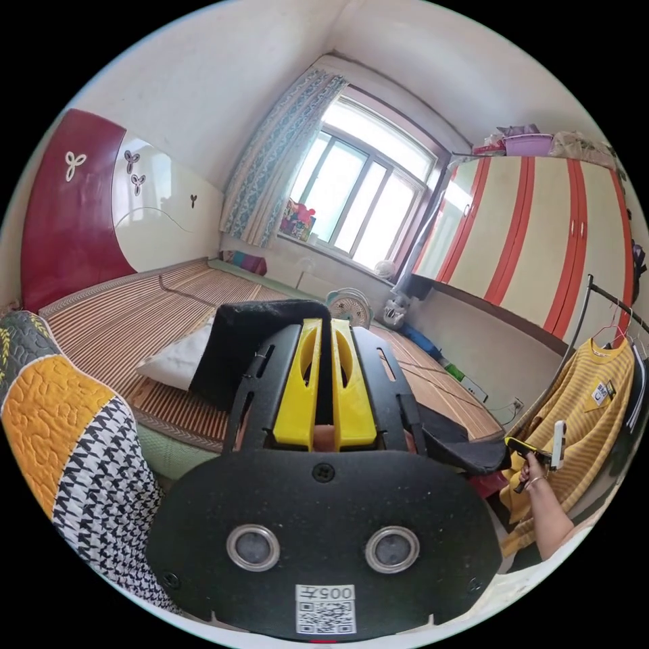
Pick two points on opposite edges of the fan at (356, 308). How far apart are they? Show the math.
Actual size ≈ 32.0 cm
Opposite edges: (327, 296), (373, 316)
Apparent size = √((373 - 327)² + (316 - 296)²) = 50 px
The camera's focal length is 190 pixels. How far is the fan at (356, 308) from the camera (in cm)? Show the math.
Depth = focal length · actual size / apparent size = 190 · 32.0 / 50 = 121.6 cm
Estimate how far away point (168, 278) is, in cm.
91.3
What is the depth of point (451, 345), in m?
1.864
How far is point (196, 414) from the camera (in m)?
0.412
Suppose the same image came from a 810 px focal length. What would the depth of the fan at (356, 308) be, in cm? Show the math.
Depth = focal length · actual size / apparent size = 810 · 32.0 / 50 = 518.4 cm
